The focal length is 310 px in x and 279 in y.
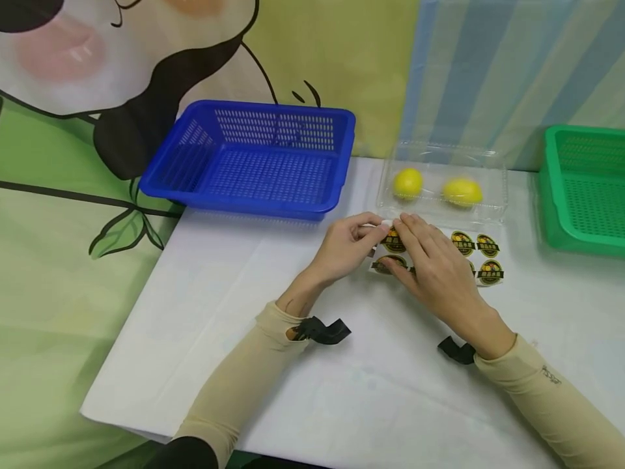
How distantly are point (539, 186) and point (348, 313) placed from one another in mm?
476

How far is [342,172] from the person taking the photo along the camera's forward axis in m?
0.517

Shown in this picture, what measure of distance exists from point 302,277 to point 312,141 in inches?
15.54

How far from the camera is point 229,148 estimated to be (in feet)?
2.360

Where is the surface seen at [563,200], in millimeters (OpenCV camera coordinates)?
(387, -58, 432)

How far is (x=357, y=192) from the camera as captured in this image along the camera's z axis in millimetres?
617

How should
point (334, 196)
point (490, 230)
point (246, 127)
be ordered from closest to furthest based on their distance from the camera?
1. point (334, 196)
2. point (490, 230)
3. point (246, 127)

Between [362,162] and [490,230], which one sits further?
[362,162]

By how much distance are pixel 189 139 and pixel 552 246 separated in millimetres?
726

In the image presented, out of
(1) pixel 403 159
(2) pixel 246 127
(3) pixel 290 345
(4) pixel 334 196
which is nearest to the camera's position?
(3) pixel 290 345

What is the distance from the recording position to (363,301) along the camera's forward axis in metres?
0.500

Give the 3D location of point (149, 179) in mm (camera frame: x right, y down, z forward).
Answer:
(-282, -107, 567)

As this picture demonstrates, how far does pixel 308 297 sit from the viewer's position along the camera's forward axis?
0.393 metres

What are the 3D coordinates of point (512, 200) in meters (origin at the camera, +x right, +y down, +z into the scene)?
(0.393, -0.075, 0.560)

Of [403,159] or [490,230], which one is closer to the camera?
[490,230]

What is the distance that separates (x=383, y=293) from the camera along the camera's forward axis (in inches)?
19.62

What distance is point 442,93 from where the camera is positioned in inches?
19.01

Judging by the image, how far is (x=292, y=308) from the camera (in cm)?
39.0

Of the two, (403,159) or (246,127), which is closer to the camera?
(403,159)

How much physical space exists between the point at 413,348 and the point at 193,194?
0.523 meters

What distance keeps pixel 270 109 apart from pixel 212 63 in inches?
5.00

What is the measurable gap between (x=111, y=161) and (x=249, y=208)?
0.761 ft

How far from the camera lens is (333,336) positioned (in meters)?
0.402
